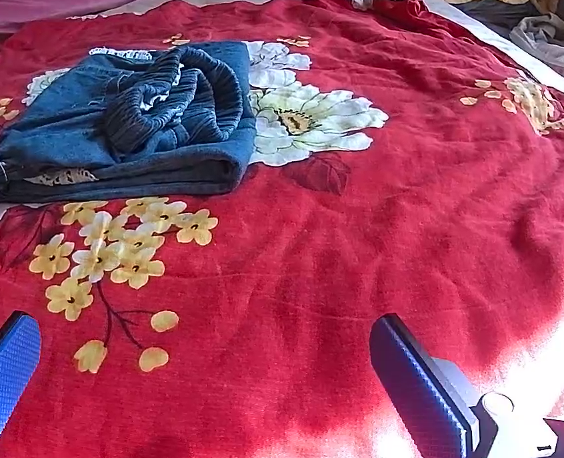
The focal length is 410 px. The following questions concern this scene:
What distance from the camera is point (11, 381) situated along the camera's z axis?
85mm

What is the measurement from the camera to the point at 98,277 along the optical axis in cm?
19.7

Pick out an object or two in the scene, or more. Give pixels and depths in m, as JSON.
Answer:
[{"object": "red blanket", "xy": [343, 245], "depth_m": 0.215}]

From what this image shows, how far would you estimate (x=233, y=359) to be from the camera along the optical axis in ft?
0.546

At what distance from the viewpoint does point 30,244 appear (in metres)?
0.207

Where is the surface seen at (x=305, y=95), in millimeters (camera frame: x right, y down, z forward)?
(24, -119, 356)

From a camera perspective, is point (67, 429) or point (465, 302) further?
point (465, 302)

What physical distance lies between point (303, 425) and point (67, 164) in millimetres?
192

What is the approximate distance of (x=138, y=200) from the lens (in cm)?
23.4

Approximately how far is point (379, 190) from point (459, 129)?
112 millimetres

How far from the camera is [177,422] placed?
0.481 ft

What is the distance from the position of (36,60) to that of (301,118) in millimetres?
478

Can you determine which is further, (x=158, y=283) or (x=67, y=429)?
(x=158, y=283)

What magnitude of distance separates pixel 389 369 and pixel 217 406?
0.078m

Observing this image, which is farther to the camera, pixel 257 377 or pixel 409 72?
pixel 409 72

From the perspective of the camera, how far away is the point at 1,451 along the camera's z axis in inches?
5.15

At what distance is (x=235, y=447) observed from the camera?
0.462 feet

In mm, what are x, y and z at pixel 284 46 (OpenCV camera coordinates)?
(9, -214, 451)
